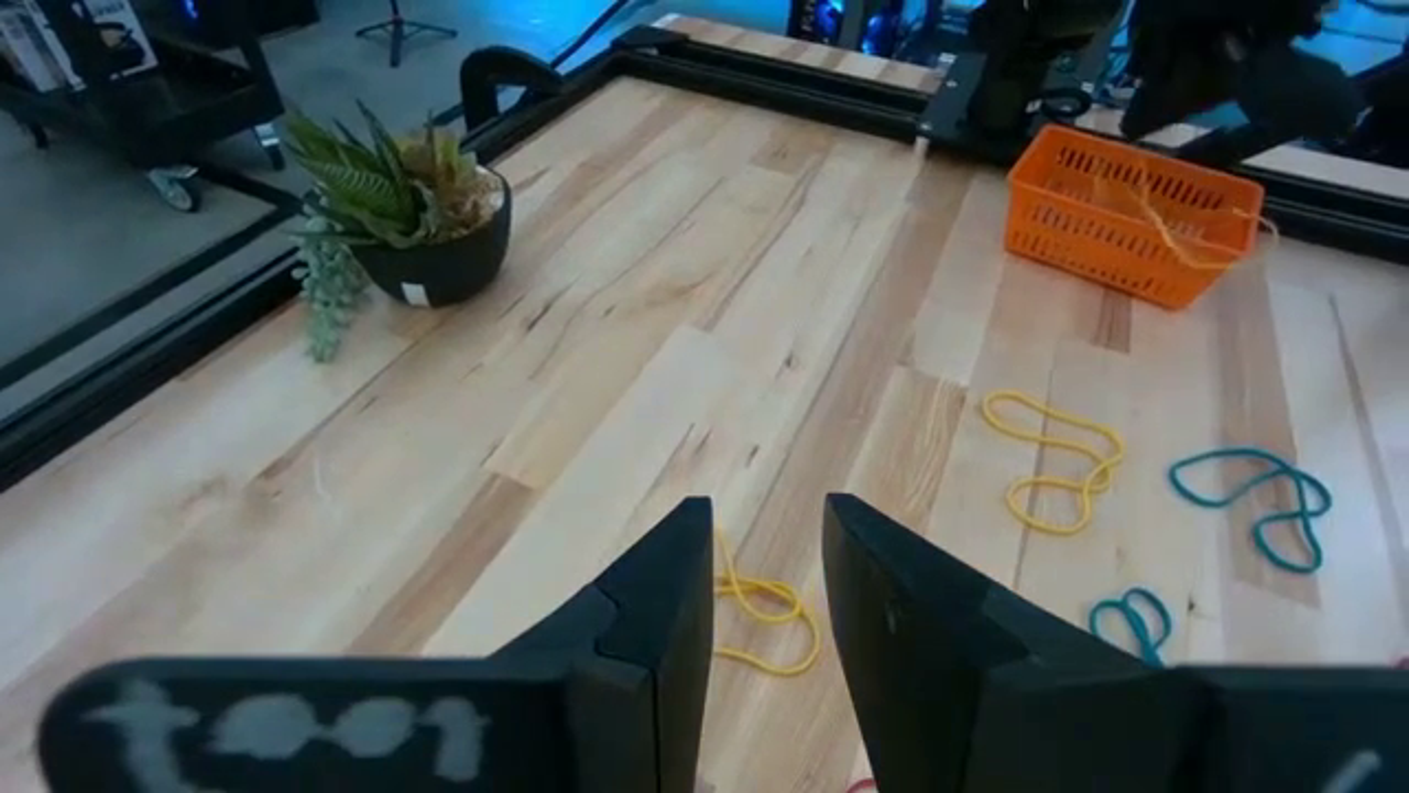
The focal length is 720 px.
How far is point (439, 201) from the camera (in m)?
0.39
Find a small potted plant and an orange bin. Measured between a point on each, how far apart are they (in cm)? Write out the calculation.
Small potted plant: at (408, 205), depth ≈ 38.6 cm
Orange bin: at (1117, 179), depth ≈ 54.0 cm
Offset in the image plane ≈ 47.9 cm
Depth offset = 54.0 - 38.6 = 15.4 cm
Distance = sqrt(offset in the image plane^2 + depth offset^2) = sqrt(47.9^2 + 15.4^2) = 50.3 cm
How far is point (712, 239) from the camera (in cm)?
51.7
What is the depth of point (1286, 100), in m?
0.37
